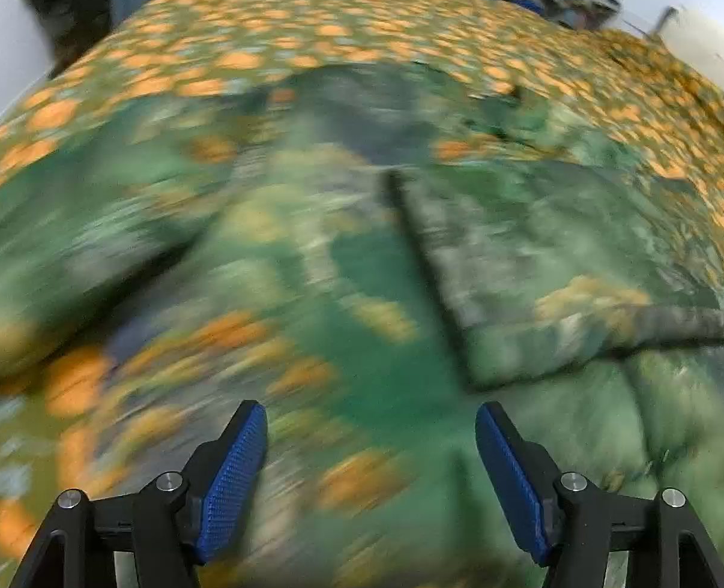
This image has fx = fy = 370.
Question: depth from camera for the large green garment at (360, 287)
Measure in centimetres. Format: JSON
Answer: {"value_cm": 17.6}

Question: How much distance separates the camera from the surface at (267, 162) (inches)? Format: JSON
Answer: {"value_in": 8.3}

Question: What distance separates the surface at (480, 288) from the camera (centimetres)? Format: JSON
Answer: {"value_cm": 19.4}

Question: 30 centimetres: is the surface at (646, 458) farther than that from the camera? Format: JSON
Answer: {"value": false}

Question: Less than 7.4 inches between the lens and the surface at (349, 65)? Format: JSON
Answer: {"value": false}

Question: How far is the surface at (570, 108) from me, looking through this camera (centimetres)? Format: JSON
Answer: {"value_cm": 47.2}

